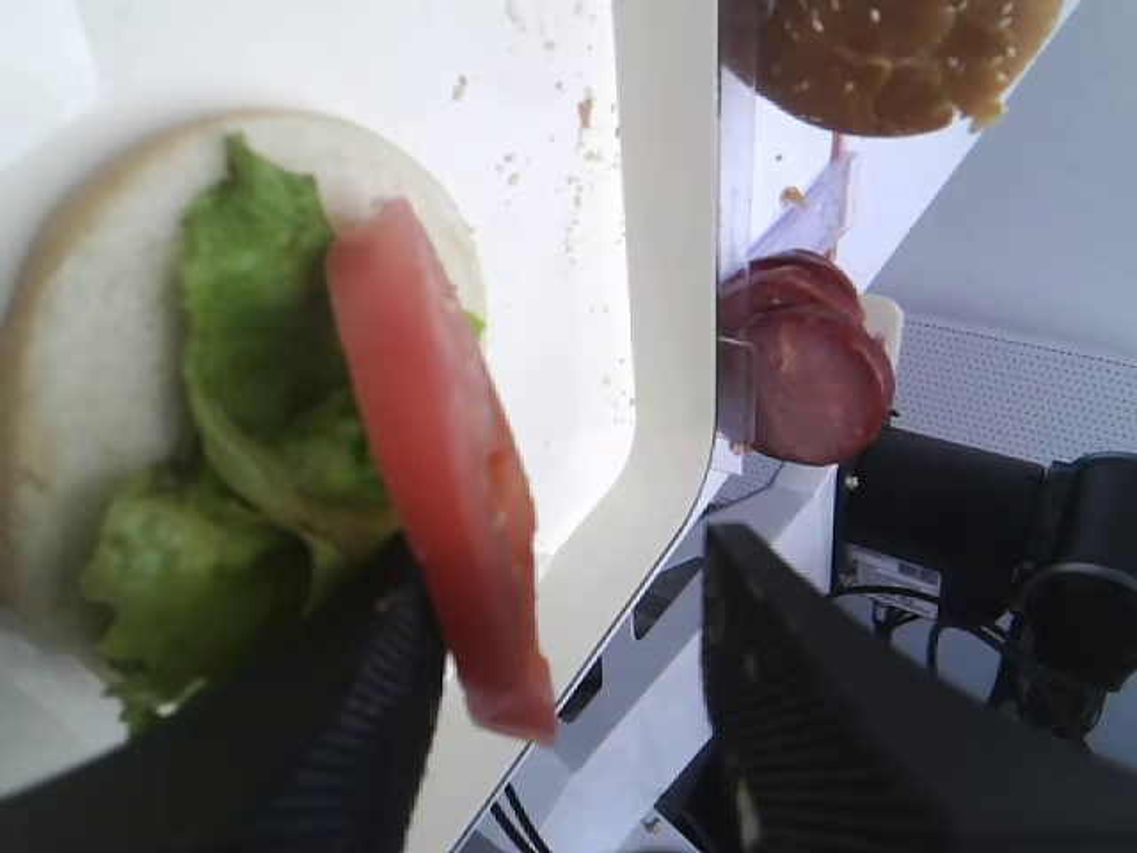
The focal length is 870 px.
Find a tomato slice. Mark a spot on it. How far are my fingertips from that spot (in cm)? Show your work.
Where the fingertips would meet: pixel (577, 586), depth ≈ 12.1 cm
Tomato slice: pixel (439, 436), depth ≈ 10.3 cm
Ahead = object depth - fingertip depth = 10.3 - 12.1 = -1.8 cm
Right of the fingertips ≈ -1.7 cm
Down from the fingertips ≈ -2.2 cm
Straight-line distance = √(ahead² + right² + down²) = √((-1.8)² + (-1.7)² + (-2.2)²) = 3.3 cm
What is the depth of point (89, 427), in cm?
10.8
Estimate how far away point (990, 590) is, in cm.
43.3
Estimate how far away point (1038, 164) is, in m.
1.60
